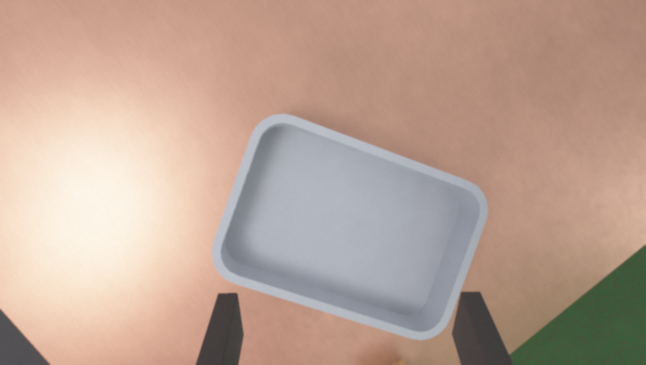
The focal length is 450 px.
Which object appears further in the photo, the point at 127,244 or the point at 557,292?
the point at 557,292

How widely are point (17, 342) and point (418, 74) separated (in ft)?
3.712

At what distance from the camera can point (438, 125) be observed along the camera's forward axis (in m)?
0.421

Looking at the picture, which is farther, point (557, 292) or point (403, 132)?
point (557, 292)

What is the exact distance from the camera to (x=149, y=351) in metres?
0.400

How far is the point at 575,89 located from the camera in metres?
0.436

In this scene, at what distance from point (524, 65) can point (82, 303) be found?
457 millimetres

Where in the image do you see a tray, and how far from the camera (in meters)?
[348,228], 0.413 meters

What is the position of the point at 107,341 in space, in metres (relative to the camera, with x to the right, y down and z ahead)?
(-0.190, 0.140, 0.395)

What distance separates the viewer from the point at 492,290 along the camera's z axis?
438 millimetres

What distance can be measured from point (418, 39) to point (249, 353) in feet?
1.074

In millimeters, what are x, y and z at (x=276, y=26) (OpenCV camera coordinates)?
(-41, -138, 397)

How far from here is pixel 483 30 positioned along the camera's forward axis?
42.0cm

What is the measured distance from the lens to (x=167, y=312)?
400 millimetres

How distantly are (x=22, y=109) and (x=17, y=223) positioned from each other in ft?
0.316

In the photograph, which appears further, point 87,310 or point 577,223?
point 577,223

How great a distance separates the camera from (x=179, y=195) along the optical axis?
395mm

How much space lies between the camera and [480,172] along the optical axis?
42.9 centimetres
